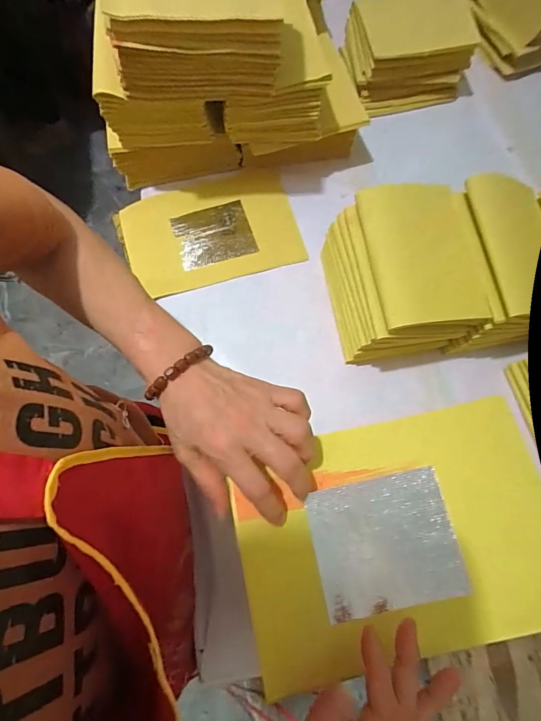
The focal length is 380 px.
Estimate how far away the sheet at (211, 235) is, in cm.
52.4
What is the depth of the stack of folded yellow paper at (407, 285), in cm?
43.3
